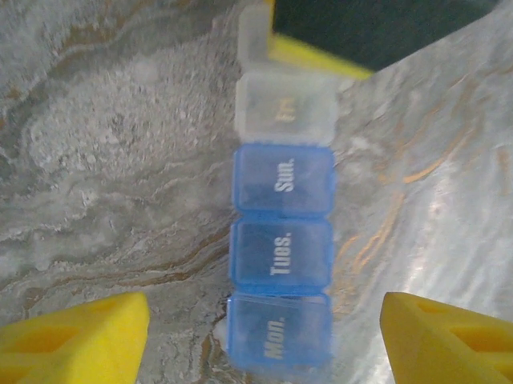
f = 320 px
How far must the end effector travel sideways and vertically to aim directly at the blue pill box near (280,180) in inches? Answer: right by 0.2 inches and up by 0.9 inches
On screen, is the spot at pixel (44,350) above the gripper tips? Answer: no
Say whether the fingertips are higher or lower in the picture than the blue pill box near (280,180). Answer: lower
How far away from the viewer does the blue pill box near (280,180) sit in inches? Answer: ~4.8 inches
